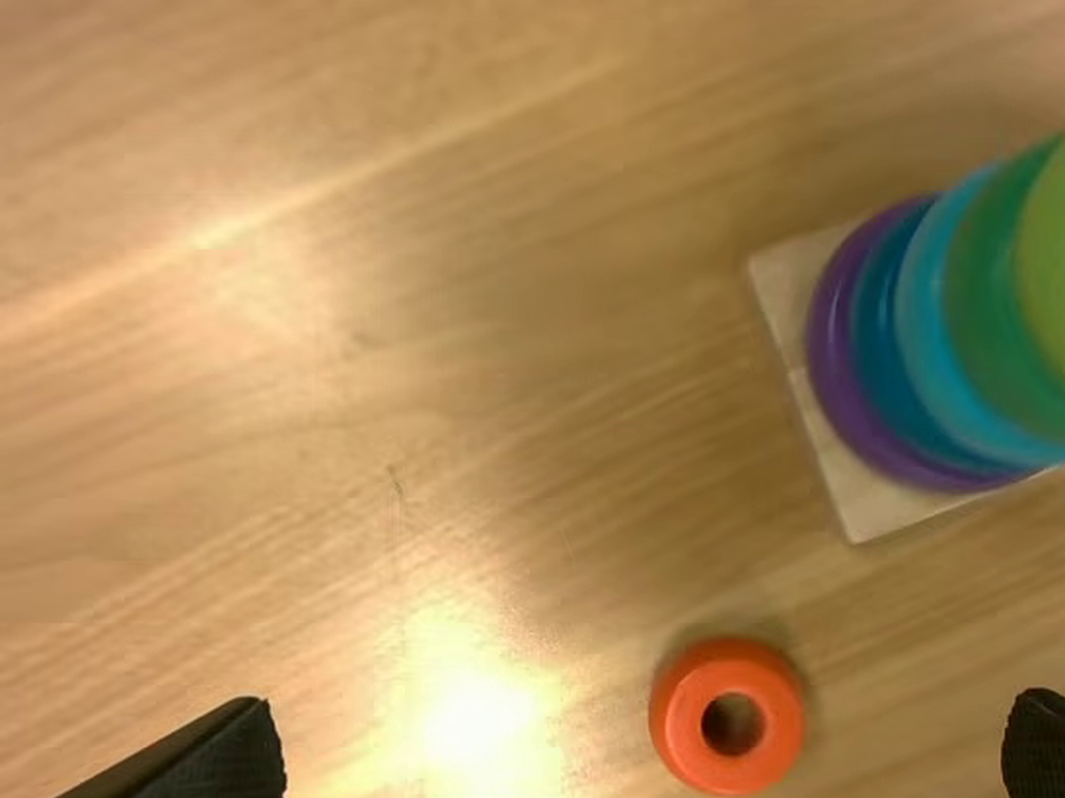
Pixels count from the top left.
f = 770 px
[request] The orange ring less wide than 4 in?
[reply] Yes.
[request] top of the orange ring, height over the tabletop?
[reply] 0.8 in.
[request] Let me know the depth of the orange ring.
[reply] 8.1 in.
